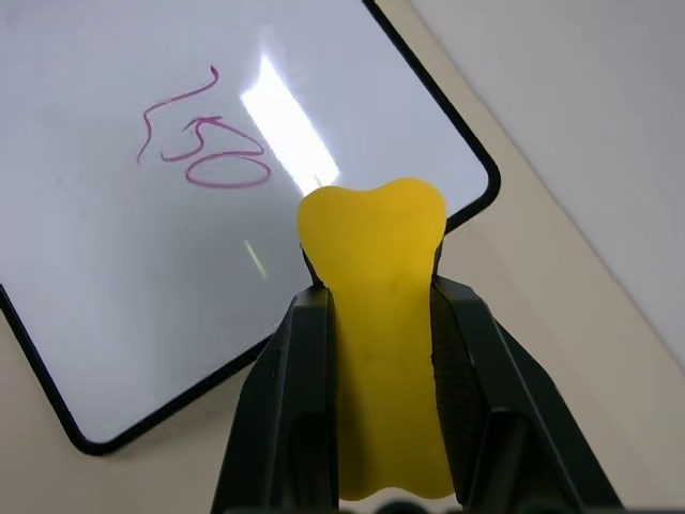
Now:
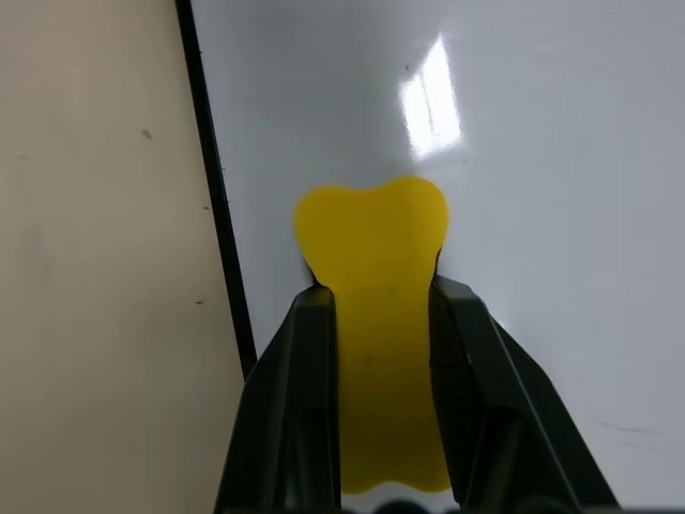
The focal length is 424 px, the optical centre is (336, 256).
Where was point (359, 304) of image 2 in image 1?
moved
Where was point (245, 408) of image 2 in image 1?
on the gripper
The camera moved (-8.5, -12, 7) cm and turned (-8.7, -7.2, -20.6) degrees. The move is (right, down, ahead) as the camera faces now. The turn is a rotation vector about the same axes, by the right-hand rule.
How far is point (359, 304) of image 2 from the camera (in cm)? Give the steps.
Same point in image 1: it moved, so can't triangulate
Depth ~ 8.8 cm
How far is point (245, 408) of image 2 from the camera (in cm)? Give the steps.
Same point in image 1: it moves with the camera, so can't triangulate
Depth ~ 6.3 cm
